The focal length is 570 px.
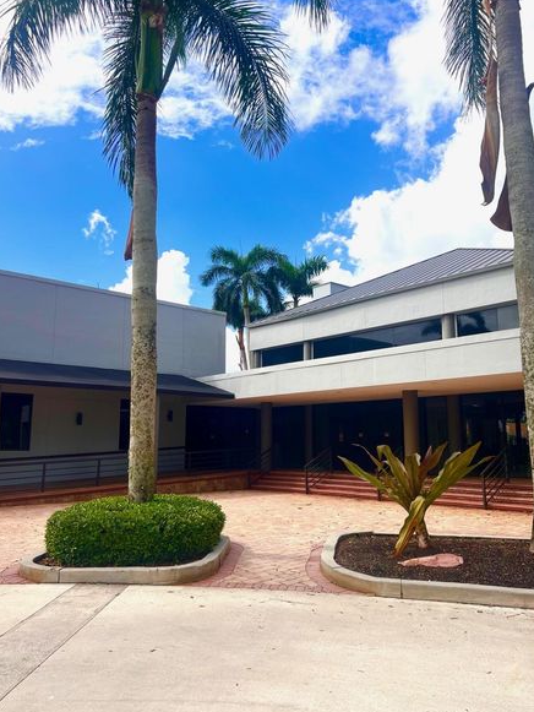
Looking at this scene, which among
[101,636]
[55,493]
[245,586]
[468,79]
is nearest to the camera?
[101,636]

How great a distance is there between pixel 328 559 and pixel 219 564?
1455mm

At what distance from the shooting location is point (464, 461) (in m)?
7.25

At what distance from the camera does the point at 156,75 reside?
30.6 feet

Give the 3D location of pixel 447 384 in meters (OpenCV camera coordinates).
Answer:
(4.75, 0.74, 15.07)

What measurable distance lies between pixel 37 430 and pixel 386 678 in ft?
51.2

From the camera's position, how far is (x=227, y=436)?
23.0 meters

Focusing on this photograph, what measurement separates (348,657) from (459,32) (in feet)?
36.1

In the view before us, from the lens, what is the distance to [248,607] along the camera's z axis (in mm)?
5791

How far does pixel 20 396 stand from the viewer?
1733 cm

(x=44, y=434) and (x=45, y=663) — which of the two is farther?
(x=44, y=434)

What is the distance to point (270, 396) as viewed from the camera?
18.3 meters

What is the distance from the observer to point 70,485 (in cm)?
1684

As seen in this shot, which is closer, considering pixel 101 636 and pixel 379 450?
pixel 101 636

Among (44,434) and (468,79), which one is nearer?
(468,79)

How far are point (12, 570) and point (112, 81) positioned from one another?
9081 millimetres

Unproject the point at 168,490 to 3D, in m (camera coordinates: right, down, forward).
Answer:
(-2.92, 4.00, 17.11)

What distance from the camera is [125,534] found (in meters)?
6.98

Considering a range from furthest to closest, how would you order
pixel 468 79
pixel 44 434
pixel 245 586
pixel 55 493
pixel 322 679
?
pixel 44 434
pixel 55 493
pixel 468 79
pixel 245 586
pixel 322 679

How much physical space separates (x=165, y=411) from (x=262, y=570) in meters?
14.2

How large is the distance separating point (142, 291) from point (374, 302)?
1309 centimetres

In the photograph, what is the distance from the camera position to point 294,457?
23.5 meters

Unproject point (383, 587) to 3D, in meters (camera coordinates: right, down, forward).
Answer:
(1.24, 2.46, 6.12)
